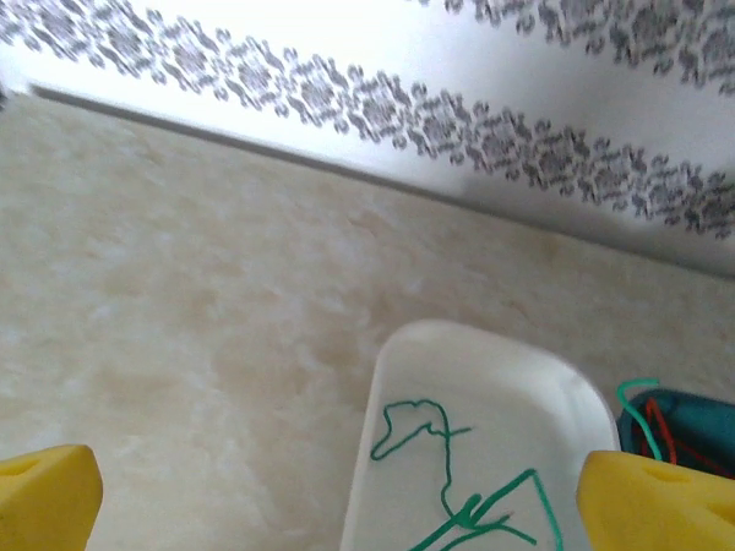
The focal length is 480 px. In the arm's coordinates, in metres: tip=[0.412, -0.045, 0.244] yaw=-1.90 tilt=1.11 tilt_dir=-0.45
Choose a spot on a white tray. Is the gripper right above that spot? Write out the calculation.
White tray: at (534, 415)
Going straight down, the gripper lands: below the picture
Offset right in the picture ≈ 0.204 m
Offset up in the picture ≈ 0.119 m
Picture right, in the arm's axes = (cos(yaw), sin(yaw)) = (cos(-1.90), sin(-1.90)) = (-0.323, -0.946)
Picture up, in the arm's axes = (-sin(yaw), cos(yaw)) = (0.946, -0.323)
Move = offset right * picture right + offset up * picture up = 0.204 * (-0.323, -0.946) + 0.119 * (0.946, -0.323) = (0.047, -0.231) m
New position = tip + move = (0.412, -0.045) + (0.047, -0.231) = (0.459, -0.276) m
Distance to move = sqrt(0.047^2 + (-0.231)^2) = 0.236 m
Lined up (within 0.02 m)? 0.236 >= 0.02, so no
